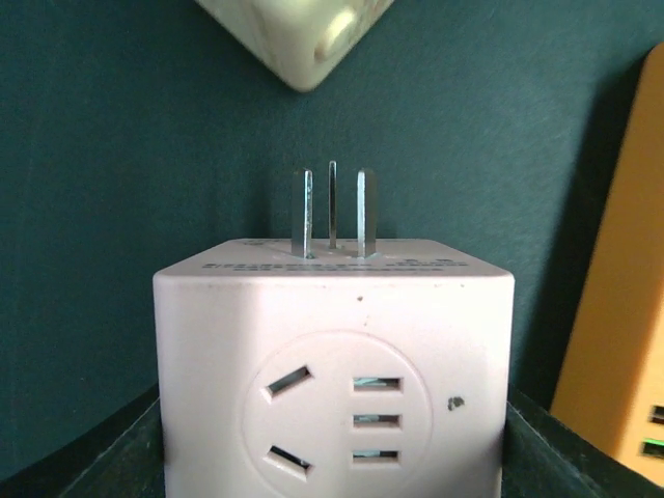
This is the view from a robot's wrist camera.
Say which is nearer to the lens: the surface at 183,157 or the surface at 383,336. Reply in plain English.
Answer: The surface at 383,336, by the look of it.
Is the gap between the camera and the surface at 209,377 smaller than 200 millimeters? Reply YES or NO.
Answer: YES
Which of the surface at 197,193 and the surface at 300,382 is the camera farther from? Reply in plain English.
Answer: I'd go with the surface at 197,193.
